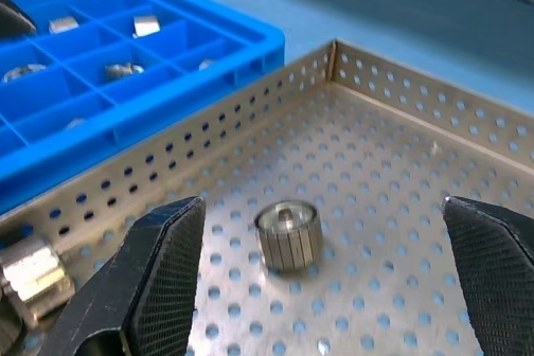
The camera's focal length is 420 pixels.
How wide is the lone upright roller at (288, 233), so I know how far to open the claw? About 1.3 in, judging by the image.
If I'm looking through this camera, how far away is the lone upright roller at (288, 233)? About 8.4 in from the camera.
